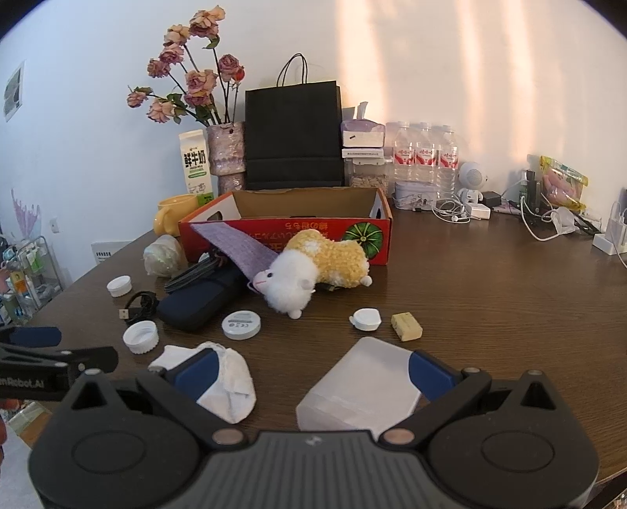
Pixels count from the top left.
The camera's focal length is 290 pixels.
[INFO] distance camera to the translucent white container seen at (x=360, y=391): 180 mm
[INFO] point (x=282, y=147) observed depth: 703 mm
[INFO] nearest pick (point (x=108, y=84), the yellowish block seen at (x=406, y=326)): The yellowish block seen at (x=406, y=326)
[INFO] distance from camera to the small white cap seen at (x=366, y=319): 295 mm
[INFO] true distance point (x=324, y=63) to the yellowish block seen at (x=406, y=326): 771 mm
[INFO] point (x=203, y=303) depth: 308 mm
